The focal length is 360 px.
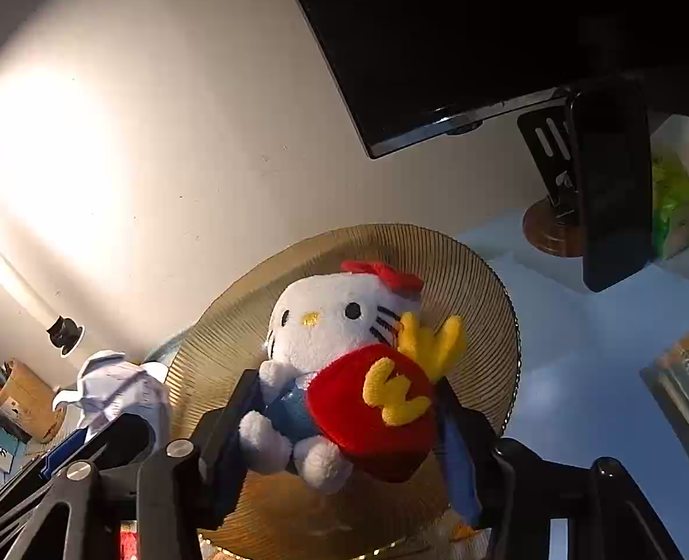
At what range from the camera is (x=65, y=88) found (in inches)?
8.56

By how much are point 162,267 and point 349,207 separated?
0.207 metres

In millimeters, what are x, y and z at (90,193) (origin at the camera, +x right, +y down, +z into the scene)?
(-252, -87, 285)

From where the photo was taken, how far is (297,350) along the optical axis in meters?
0.127

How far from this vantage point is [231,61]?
24.1cm

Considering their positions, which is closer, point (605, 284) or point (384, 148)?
point (384, 148)

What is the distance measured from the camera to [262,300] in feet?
1.107

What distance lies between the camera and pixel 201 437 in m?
0.084

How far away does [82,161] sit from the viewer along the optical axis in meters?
0.264

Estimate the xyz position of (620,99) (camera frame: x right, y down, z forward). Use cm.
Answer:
(18.7, -12.3, 16.7)

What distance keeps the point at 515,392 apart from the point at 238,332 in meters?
0.252

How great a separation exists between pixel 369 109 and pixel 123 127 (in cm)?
22.6

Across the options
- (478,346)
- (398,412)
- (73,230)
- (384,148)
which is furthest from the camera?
(73,230)

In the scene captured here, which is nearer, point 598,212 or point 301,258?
point 598,212

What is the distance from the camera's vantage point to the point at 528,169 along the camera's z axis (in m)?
0.329

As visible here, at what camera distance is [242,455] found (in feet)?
0.296

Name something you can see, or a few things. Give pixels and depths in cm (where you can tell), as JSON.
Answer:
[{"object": "woven bowl", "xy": [487, 293], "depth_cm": 22.1}, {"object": "cat plush", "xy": [336, 357]}]

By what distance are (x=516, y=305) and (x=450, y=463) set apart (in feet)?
0.754
